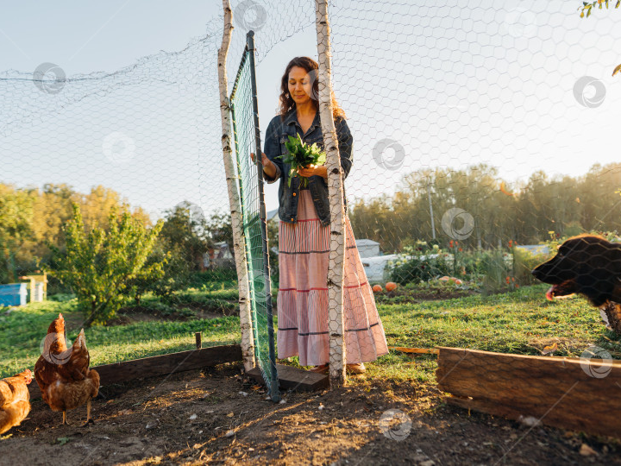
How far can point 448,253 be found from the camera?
9.02m

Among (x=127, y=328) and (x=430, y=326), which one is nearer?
(x=430, y=326)

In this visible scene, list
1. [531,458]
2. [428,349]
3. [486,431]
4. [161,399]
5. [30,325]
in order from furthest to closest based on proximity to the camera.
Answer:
[30,325], [428,349], [161,399], [486,431], [531,458]

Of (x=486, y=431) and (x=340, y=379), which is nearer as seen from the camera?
(x=486, y=431)

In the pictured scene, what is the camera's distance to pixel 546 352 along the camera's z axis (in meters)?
3.05

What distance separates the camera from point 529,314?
16.2 feet

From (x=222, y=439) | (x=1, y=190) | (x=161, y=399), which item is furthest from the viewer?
(x=1, y=190)

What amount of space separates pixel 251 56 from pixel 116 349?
4.33 m

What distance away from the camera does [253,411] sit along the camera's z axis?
2388 millimetres

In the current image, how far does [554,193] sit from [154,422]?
2.81m

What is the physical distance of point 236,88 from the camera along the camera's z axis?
3.30m

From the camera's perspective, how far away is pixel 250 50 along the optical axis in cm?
248

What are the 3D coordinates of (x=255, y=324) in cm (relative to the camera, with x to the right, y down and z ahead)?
(-49, 81, 335)

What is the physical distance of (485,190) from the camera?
106 inches

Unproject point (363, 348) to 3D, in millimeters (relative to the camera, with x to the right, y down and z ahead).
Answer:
(386, 839, 2741)

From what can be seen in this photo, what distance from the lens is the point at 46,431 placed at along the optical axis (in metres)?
2.39

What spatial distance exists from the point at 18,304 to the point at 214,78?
9.32 meters

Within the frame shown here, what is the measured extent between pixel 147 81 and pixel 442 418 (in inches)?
178

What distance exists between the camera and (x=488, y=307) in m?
5.92

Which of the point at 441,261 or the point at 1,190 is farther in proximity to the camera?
the point at 441,261

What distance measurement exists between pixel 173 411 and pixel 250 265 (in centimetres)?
124

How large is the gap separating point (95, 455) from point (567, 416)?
2.29m

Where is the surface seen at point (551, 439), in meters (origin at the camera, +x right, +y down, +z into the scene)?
(0.98, 0.84, 1.54)
